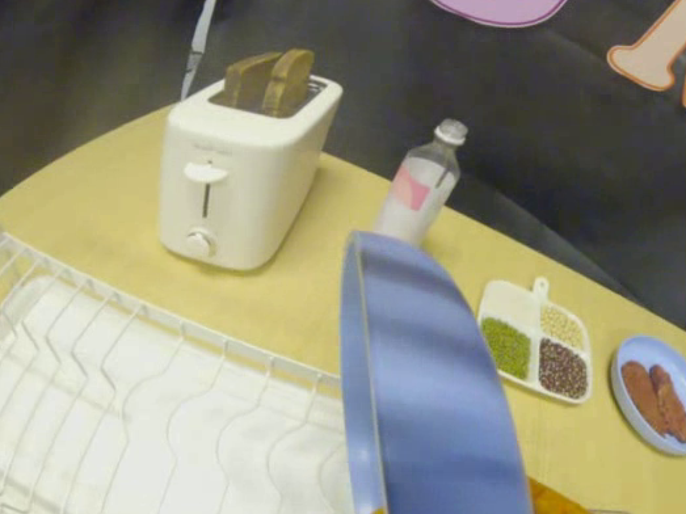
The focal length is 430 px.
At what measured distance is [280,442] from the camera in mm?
315

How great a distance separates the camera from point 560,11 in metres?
0.540

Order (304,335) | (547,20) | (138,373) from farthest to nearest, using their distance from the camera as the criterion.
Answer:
(547,20), (304,335), (138,373)

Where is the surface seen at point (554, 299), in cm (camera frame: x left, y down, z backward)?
(-29.4, 6.5, -54.7)

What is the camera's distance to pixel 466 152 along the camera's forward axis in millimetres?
772

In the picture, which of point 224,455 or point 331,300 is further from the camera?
point 331,300

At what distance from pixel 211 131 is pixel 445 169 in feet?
0.793

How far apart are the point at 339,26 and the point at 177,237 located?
561 mm

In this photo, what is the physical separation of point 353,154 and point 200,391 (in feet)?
2.182

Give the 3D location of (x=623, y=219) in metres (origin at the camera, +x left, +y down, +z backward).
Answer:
(-0.506, -0.098, -0.672)

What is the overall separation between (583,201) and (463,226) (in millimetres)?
270

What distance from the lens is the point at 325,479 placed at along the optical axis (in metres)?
0.292

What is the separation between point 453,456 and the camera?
74 millimetres

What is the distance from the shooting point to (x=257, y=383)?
35.3cm

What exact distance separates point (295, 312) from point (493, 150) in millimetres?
528

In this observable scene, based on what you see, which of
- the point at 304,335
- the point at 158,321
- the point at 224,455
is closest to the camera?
the point at 224,455

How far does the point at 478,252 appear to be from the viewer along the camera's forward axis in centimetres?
59.6

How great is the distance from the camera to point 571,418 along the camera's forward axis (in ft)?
1.272

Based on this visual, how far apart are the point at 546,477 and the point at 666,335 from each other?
0.420 metres

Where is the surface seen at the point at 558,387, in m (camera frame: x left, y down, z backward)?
(-0.232, 0.164, -0.407)

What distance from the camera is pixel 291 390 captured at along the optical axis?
35.4cm

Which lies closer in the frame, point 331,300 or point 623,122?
point 331,300
